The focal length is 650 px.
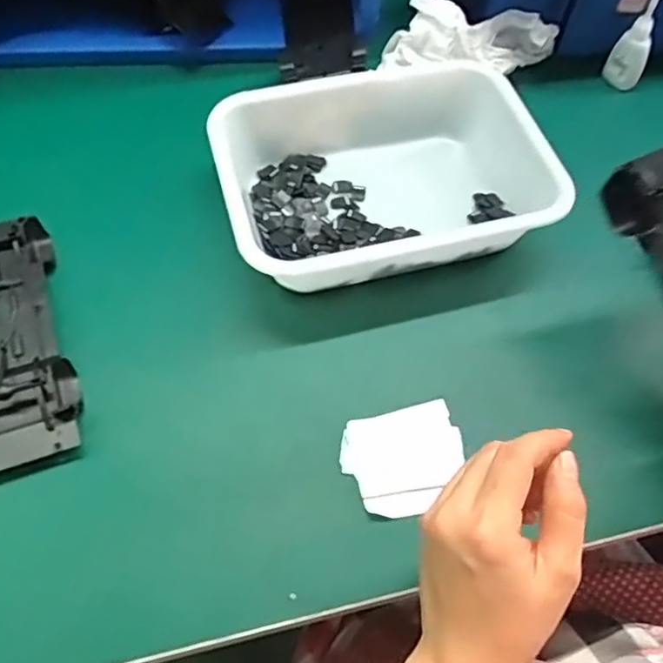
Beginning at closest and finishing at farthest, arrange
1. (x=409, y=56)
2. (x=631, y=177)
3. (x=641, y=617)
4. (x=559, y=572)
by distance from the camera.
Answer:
(x=559, y=572) < (x=631, y=177) < (x=641, y=617) < (x=409, y=56)

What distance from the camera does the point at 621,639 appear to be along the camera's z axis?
1.516 ft

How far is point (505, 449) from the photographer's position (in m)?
0.309

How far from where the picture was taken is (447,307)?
492 millimetres

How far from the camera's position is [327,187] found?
54.4 centimetres

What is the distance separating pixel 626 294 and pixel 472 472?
0.888 ft

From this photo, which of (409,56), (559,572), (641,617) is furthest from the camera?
(409,56)

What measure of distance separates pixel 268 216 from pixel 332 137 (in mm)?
97

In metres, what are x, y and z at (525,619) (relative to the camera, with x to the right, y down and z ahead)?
(0.088, 0.130, 0.291)

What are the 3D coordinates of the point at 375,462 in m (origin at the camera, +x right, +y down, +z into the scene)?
(0.029, 0.085, 0.421)

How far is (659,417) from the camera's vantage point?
44.9cm

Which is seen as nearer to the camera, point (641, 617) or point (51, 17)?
point (641, 617)

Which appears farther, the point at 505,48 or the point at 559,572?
the point at 505,48

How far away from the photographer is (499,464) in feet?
0.989

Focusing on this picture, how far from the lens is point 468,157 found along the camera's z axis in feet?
1.791

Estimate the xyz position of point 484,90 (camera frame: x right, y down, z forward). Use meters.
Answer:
(0.126, -0.199, 0.530)

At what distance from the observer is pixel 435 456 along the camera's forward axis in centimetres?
42.5

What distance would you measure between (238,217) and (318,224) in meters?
0.087

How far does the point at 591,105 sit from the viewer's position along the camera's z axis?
63.0cm

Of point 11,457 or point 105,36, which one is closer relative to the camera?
point 11,457

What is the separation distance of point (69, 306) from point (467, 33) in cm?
40.9

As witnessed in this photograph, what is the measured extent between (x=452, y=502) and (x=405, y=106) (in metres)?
0.354

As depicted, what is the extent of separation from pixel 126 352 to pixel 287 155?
22.3cm
